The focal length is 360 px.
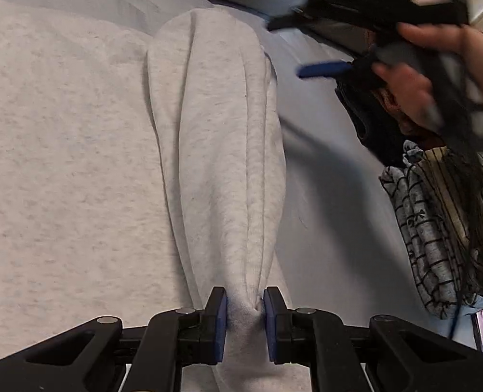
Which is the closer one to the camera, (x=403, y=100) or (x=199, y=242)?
(x=199, y=242)

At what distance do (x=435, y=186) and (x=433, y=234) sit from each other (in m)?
0.06

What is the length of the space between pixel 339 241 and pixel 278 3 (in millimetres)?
443

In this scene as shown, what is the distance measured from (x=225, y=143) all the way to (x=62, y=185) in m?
0.11

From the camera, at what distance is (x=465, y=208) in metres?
0.36

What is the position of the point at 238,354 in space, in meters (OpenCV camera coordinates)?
(-0.001, 0.071, 0.150)

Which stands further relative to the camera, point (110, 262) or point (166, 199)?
point (166, 199)

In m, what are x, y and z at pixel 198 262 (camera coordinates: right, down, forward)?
(-0.021, 0.033, 0.173)

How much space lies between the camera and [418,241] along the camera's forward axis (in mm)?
392

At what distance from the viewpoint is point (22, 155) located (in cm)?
20.2

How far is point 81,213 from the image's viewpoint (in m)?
0.21

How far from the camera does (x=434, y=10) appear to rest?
22.5 cm

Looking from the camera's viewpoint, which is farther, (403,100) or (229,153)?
(403,100)

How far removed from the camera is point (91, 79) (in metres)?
0.27

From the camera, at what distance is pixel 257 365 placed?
0.15 meters

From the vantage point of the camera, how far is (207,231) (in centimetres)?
17.9

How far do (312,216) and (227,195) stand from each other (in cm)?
15.9
